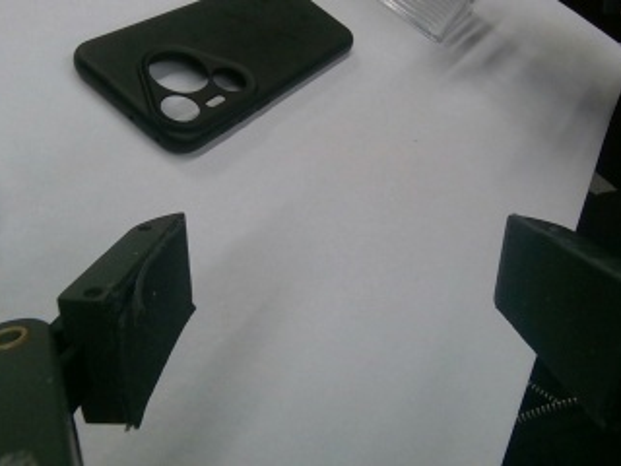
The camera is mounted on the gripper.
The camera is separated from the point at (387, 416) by 17 cm.
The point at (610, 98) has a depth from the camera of 39 cm.
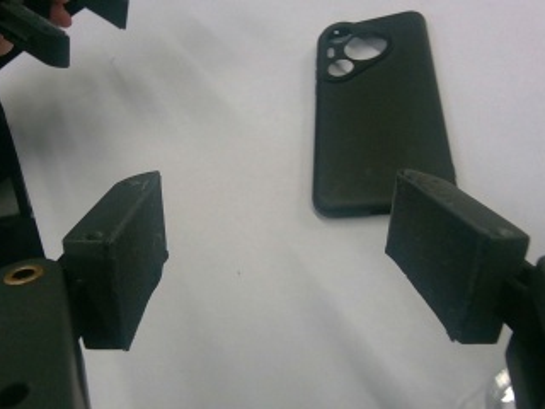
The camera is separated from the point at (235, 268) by 22 cm.
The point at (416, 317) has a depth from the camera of 18 cm.
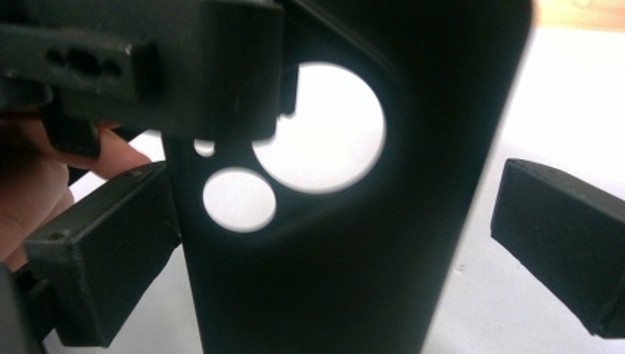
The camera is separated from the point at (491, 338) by 16 cm.
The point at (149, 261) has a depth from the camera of 7 cm.
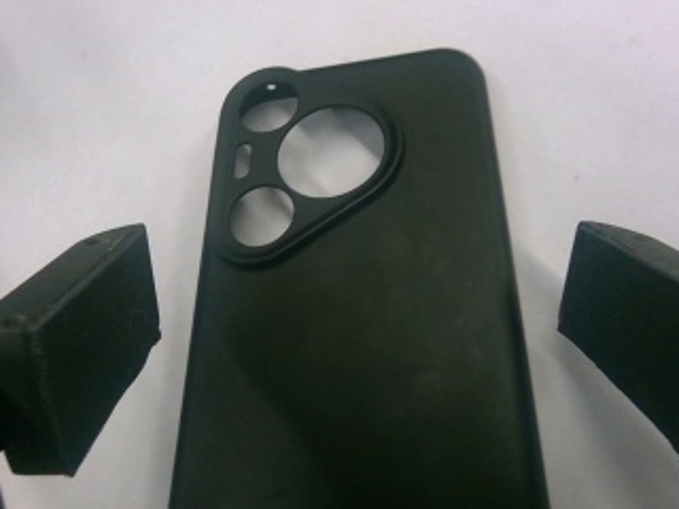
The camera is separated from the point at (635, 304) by 7 cm.
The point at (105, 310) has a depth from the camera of 7 cm.
